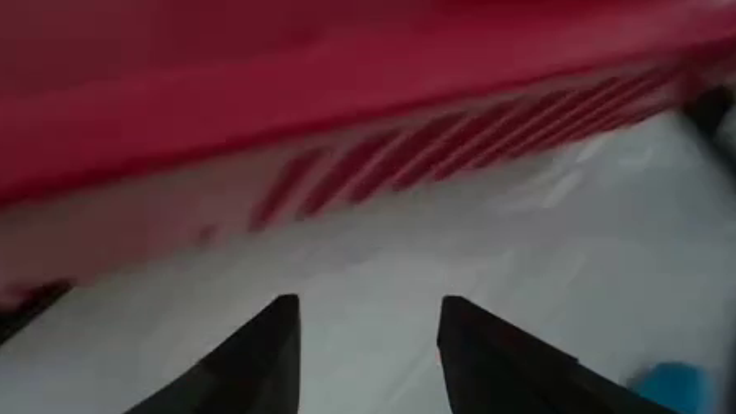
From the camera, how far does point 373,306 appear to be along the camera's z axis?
36.1 centimetres

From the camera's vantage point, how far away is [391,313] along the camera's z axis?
36.4 centimetres

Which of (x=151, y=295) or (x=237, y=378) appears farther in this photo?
(x=151, y=295)

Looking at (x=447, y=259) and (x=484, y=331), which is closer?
(x=484, y=331)

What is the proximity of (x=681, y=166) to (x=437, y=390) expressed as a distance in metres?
0.361

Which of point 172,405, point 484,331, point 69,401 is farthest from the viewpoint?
point 69,401

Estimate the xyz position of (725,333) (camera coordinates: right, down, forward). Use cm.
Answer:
(32.6, 11.6, 49.5)

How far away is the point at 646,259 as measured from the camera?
0.484 m

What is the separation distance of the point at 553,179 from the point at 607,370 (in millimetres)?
163

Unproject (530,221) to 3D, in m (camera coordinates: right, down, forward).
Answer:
(0.132, 0.013, 0.442)

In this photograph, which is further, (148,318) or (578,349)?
(578,349)

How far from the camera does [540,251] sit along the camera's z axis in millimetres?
436

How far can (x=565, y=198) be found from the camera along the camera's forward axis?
0.465 metres

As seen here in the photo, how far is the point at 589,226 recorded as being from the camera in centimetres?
46.7

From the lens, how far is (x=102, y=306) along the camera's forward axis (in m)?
0.291

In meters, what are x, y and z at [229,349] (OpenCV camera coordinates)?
(-0.021, 0.022, 0.078)

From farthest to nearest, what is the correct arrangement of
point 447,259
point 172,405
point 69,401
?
point 447,259 > point 69,401 > point 172,405

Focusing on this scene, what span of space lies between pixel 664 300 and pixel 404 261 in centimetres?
25.8

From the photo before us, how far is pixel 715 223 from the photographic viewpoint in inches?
21.27

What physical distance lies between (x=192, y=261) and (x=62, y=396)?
0.101 meters

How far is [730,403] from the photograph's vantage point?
47.0 centimetres

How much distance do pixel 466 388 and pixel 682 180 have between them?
53.5 cm

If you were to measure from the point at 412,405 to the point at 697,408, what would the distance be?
22.9cm
